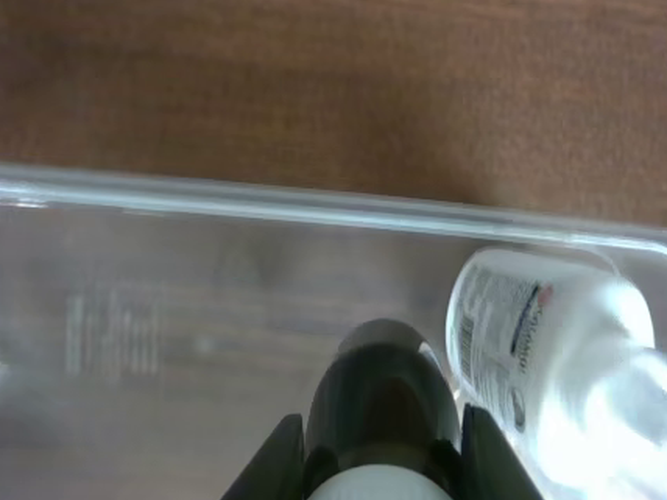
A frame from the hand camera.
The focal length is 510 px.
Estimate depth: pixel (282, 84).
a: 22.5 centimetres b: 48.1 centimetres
a
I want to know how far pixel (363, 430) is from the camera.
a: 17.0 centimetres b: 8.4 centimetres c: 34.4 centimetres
b
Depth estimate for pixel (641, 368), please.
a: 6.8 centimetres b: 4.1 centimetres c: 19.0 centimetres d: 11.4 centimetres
d
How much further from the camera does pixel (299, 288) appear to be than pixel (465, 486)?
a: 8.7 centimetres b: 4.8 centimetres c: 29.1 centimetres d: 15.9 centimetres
d
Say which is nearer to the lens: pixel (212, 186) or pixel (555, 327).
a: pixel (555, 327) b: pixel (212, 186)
a
